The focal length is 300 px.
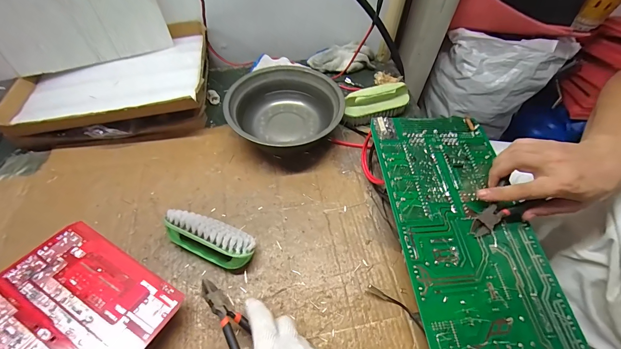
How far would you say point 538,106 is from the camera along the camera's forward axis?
1.122 m

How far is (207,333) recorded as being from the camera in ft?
1.123

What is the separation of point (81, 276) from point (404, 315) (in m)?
0.373

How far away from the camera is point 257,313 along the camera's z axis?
307 millimetres

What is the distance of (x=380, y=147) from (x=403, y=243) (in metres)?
0.138

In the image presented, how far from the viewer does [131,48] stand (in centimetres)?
52.0

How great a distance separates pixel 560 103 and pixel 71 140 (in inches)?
56.47

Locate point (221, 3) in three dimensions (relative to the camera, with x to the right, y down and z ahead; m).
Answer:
(-0.172, -0.329, 0.572)

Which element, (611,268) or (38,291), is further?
(611,268)

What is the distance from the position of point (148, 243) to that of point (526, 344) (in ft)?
1.520

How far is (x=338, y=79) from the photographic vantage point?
0.588 metres

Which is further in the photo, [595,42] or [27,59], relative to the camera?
[595,42]

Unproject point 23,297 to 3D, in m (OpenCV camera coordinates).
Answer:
(-0.299, 0.128, 0.309)

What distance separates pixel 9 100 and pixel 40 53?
88 mm

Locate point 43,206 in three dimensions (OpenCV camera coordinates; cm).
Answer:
(-38.1, 4.6, 42.3)

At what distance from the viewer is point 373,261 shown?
0.391 m

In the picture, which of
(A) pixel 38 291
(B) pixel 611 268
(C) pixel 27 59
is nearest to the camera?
(A) pixel 38 291

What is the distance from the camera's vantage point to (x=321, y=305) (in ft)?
1.184

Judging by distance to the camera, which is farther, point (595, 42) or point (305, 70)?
point (595, 42)

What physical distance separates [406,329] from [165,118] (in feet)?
1.576

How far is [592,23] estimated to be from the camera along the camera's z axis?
0.874m

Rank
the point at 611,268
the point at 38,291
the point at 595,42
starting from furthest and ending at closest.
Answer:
the point at 595,42, the point at 611,268, the point at 38,291

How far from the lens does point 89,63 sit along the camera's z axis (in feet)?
1.732
